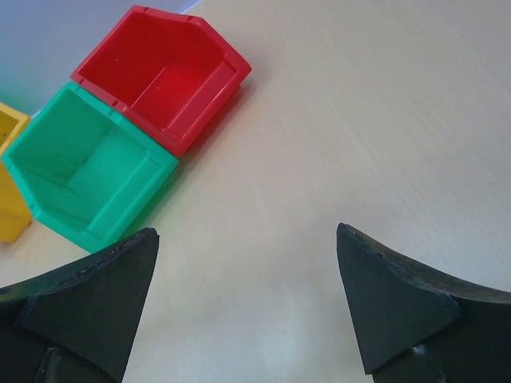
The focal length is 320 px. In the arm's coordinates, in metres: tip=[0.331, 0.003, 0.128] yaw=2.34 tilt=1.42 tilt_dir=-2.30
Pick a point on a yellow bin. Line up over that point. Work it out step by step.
Yellow bin: pixel (14, 213)
Where the gripper would land: (313, 285)
Offset right in the image: about -0.370 m
Offset up in the image: about 0.123 m
Image right, in the arm's axes = (cos(yaw), sin(yaw)) = (cos(2.34), sin(2.34)) = (-0.696, 0.718)
Image up, in the arm's axes = (-sin(yaw), cos(yaw)) = (-0.718, -0.696)
Move = offset right * image right + offset up * image up = -0.370 * (-0.696, 0.718) + 0.123 * (-0.718, -0.696) = (0.169, -0.351) m
New position = tip + move = (0.331, 0.003) + (0.169, -0.351) = (0.500, -0.348) m
Length of the move = sqrt(0.169^2 + (-0.351)^2) = 0.390 m
Lined up already (within 0.02 m)? 0.390 >= 0.02, so no
